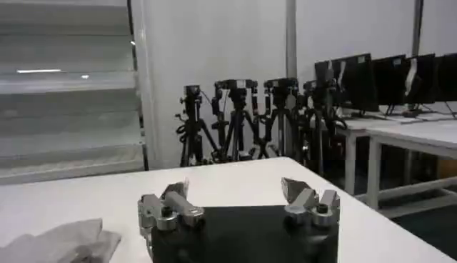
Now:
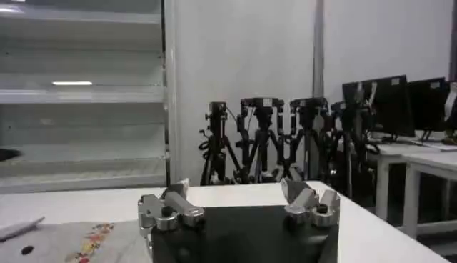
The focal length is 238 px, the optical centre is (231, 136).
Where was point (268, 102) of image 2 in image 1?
[241, 84]
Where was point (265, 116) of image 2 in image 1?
[239, 97]
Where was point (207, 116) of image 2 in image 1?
[182, 100]
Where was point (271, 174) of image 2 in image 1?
[248, 153]
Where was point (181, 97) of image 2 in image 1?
[155, 82]
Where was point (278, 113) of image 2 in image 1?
[253, 94]
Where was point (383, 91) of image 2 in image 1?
[350, 69]
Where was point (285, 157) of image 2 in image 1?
[261, 136]
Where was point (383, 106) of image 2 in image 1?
[350, 82]
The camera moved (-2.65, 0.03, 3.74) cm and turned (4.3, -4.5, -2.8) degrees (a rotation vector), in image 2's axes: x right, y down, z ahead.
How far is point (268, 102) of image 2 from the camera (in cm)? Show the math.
In image 1: (241, 84)
Lens distortion: small
Without the rotation = (241, 84) rotated by (-4.3, 4.5, 2.8) degrees = (262, 103)
Shift in x = 262 - 268 = -6 px, too small to triangulate
Estimated depth: about 131.2 cm
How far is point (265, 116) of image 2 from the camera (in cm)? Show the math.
In image 1: (239, 97)
Lens distortion: small
Without the rotation = (239, 97) rotated by (-4.3, 4.5, 2.8) degrees = (259, 116)
Shift in x = 259 - 265 = -6 px, too small to triangulate
Estimated depth: about 129.1 cm
